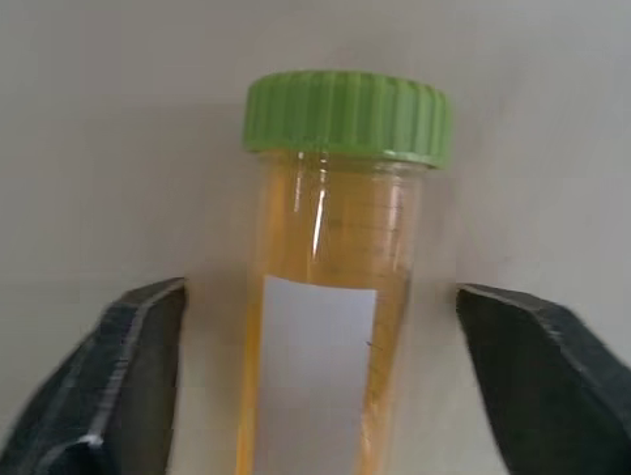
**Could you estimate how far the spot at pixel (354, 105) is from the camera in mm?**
Looks like 84 mm.

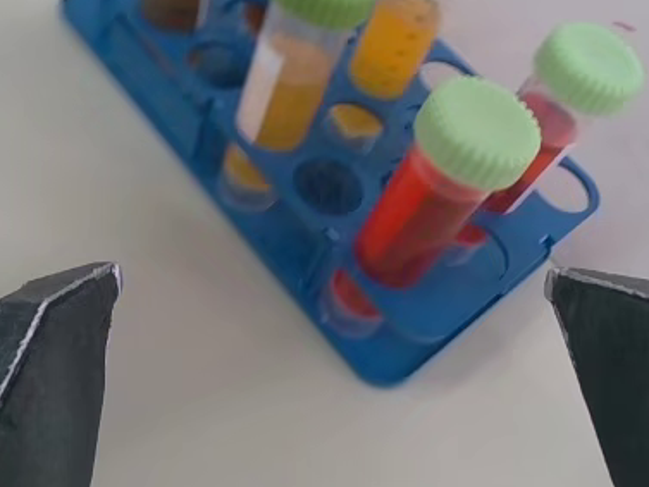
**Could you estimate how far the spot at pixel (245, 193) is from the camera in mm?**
Looks like 284 mm.

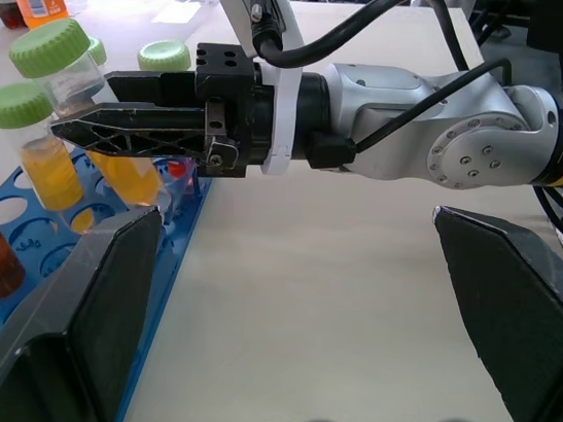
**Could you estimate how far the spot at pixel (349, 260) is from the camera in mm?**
Looks like 287 mm.

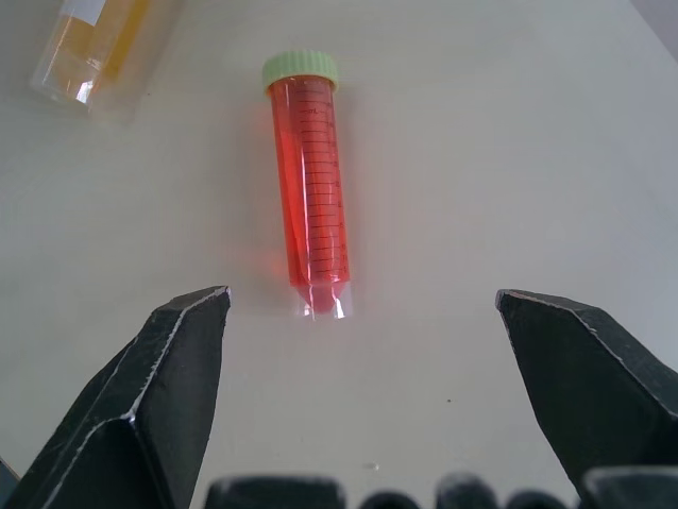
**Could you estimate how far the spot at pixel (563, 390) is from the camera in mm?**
Looks like 78 mm.

